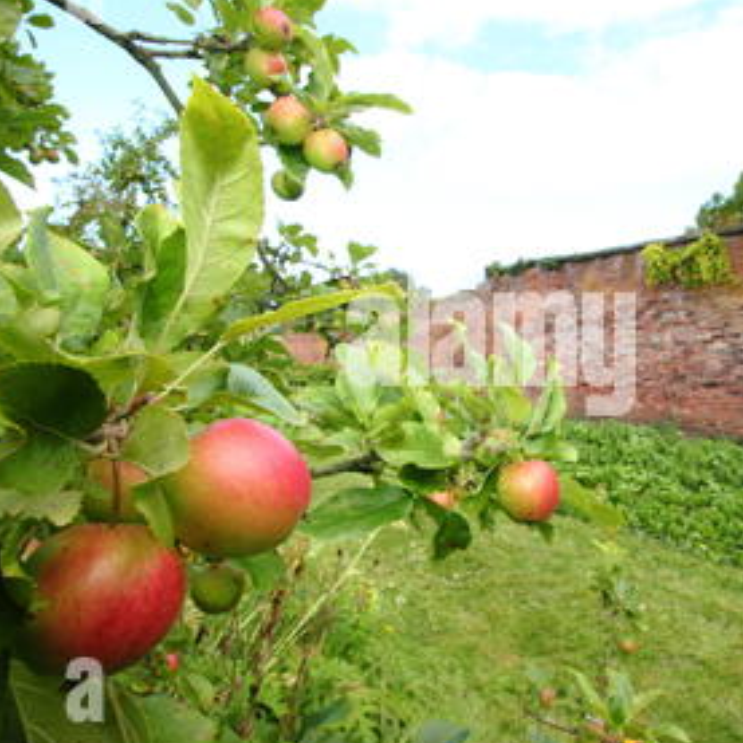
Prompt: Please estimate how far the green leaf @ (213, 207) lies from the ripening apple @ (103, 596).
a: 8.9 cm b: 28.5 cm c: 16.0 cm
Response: c

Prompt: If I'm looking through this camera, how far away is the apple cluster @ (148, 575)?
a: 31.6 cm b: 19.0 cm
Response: a

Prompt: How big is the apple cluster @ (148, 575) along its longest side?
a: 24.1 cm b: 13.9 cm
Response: b

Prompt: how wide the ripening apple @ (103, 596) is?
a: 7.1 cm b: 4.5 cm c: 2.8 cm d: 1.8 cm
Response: a

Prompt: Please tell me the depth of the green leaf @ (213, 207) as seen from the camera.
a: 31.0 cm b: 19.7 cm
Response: a

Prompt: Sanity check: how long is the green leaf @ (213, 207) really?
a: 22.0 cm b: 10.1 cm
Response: b

